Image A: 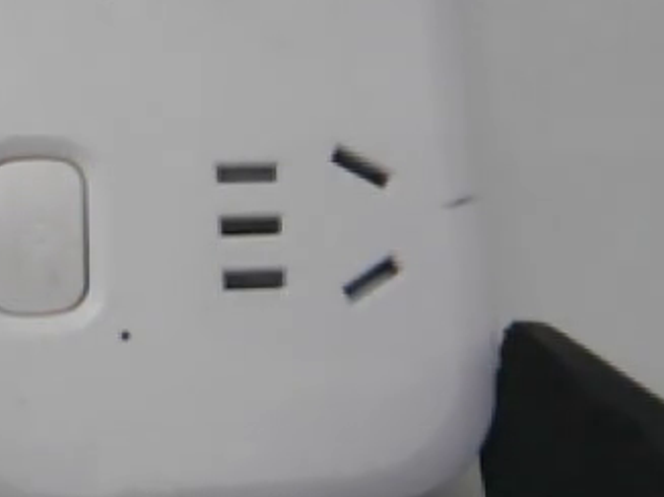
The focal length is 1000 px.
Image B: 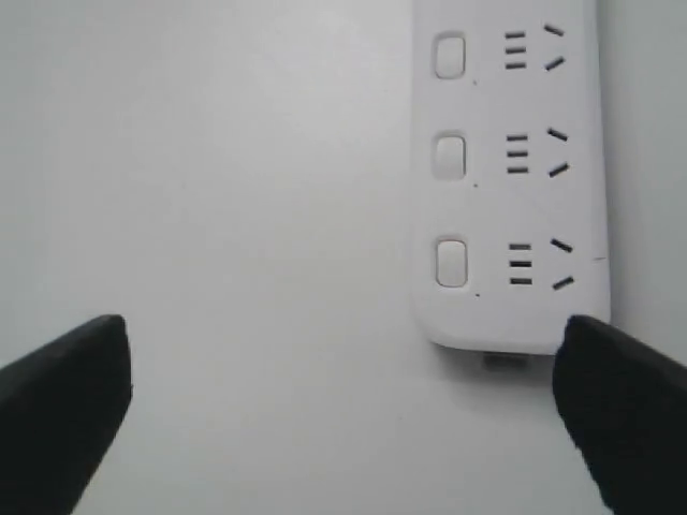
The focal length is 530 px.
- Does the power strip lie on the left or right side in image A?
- Left.
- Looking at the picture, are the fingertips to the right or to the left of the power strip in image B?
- Left.
